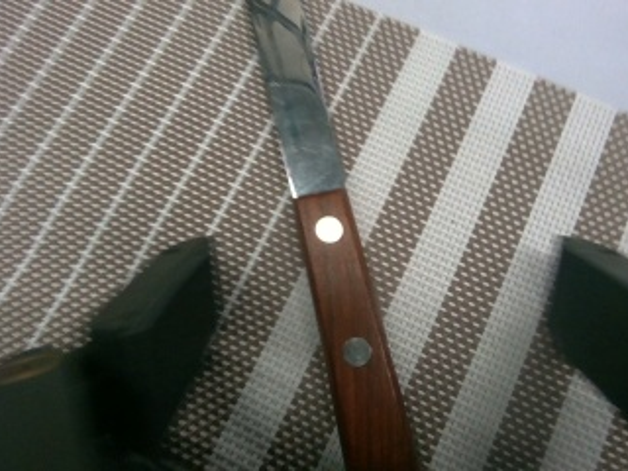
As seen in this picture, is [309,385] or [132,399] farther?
[309,385]

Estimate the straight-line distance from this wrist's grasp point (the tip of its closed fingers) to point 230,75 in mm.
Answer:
63

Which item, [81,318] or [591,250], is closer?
[591,250]

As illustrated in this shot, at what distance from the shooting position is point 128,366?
6.1 centimetres

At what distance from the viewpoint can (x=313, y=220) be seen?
0.097 metres

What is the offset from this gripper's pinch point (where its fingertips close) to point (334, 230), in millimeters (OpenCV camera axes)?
(-12, -8, -16)

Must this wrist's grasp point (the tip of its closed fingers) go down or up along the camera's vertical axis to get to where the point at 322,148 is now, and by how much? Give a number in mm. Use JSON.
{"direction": "up", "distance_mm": 27}

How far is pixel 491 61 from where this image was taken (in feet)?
0.368

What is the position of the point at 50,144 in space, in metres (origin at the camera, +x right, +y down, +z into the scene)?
(-0.069, -0.024, 0.116)

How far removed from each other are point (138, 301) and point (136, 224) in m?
0.046

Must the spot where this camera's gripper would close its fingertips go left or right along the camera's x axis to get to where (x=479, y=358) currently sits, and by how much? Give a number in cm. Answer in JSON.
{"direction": "right", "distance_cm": 2.2}

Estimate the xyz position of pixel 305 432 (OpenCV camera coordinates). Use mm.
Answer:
(-2, 44, 96)

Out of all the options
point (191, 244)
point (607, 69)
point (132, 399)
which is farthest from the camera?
point (607, 69)

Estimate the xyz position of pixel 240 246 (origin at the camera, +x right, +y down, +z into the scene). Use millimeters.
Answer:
(-18, 3, 106)

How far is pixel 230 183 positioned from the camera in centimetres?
11.0

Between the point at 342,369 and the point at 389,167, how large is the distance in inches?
2.00

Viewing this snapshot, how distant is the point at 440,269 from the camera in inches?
3.99

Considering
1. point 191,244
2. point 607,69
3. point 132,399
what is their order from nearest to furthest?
point 132,399
point 191,244
point 607,69

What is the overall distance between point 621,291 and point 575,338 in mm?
15

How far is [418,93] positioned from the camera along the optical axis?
0.112 meters

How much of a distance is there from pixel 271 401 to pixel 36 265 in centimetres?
6.7

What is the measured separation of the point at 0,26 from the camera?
4.90 inches

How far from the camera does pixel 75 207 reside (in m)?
0.112

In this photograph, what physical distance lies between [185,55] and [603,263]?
0.112 meters

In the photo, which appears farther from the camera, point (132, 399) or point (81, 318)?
point (81, 318)

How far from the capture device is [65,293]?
4.22 inches

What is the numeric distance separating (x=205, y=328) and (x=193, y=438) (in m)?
0.033
